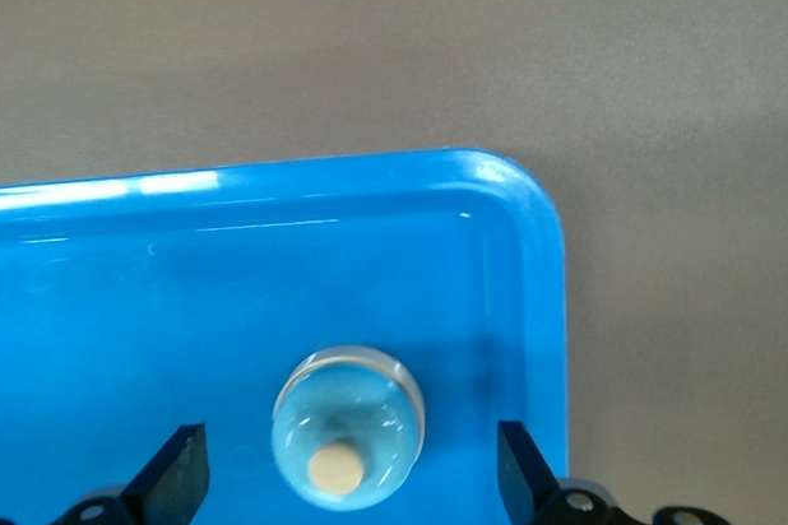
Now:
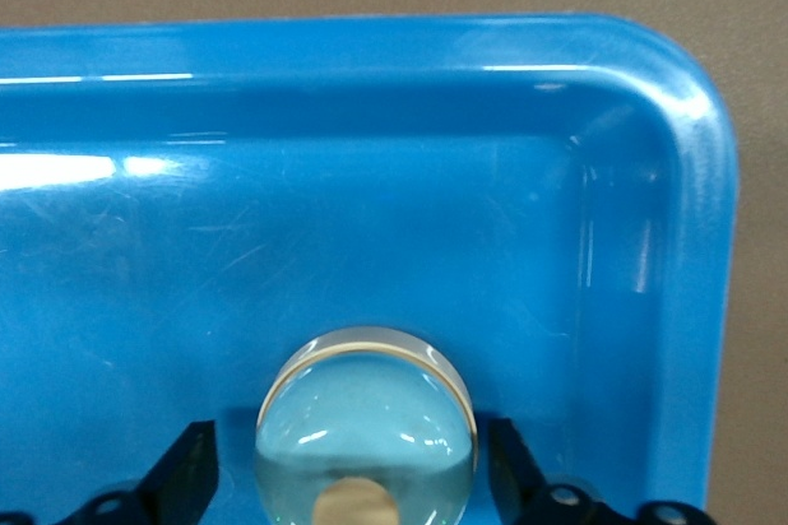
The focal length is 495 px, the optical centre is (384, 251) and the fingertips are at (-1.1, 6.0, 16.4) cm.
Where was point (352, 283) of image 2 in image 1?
[335, 315]
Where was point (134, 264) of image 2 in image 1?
[167, 299]
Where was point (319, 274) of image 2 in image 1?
[311, 309]
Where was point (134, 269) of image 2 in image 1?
[167, 302]
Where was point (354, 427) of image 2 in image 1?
[335, 413]
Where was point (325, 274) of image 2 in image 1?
[316, 309]
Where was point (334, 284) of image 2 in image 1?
[323, 316]
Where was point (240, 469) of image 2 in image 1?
[261, 442]
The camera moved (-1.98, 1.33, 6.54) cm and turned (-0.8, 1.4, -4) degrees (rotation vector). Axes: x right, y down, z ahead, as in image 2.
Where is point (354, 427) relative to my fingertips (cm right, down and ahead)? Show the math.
Match in image 1: (335, 413)
Lens distortion: small
With the camera's turn undone = (335, 413) rotated by (0.8, -1.4, 4) degrees = (312, 402)
Shift in x = 312 − 354 = -42 px
Pixels from centre = 312 − 384 = -72 px
Depth = (focal length × move right − pixels from centre × move ahead) / shift = (495 × (-1.98) − (-72) × 6.54) / (-42) = (-980.1 − (-470.88)) / (-42) = -509.22 / (-42) = 12.1 cm
Right of the camera = (x − centre x) × depth / focal length = (354 − 384) × 12.1 / 495 = -0.7 cm
Down from the camera = (y − centre y) × depth / focal length = (427 − 251) × 12.1 / 495 = 4.3 cm
From the fingertips = (right, down, depth) − fingertips = (-0.7, 4.3, 12.1) − (-1.1, 6.0, 16.4) = (0.4, -1.7, -4.3) cm
Between the fingers? no
